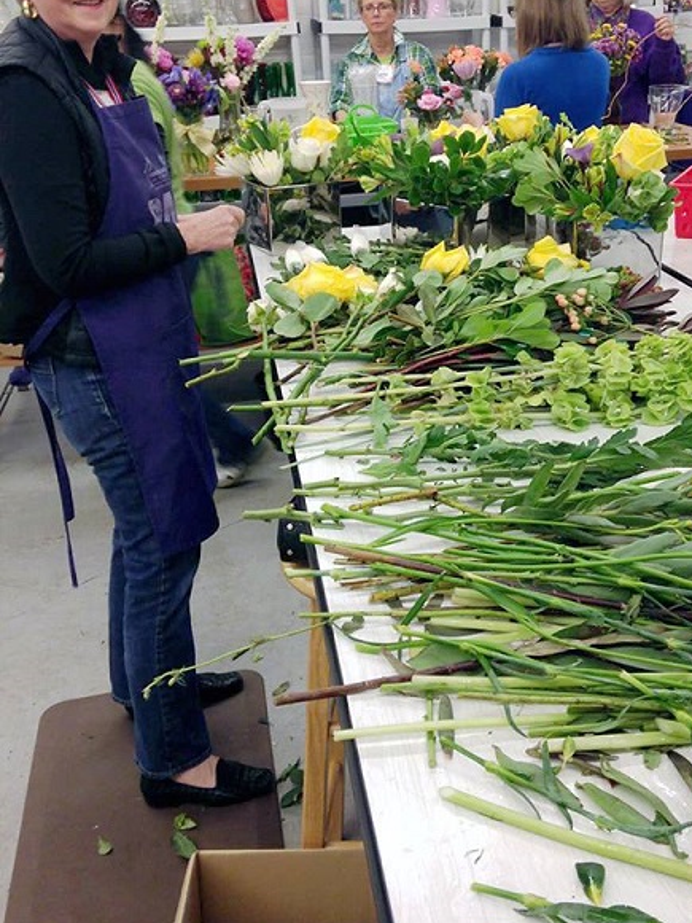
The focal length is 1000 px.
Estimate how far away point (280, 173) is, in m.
2.193
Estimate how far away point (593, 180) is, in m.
1.789
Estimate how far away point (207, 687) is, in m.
2.240
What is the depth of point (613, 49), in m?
4.070
